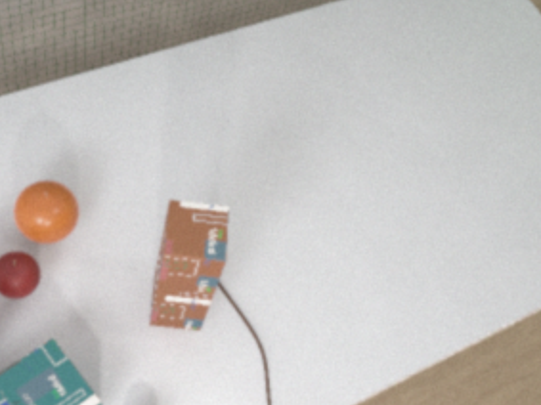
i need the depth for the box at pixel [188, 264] From where the picture was taken, the box at pixel [188, 264] is about 0.814 meters away.
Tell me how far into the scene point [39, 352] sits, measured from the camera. The distance from the camera to point [39, 352] is 0.852 meters.
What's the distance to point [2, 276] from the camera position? The distance between the lens and point [2, 276] is 0.902 meters.
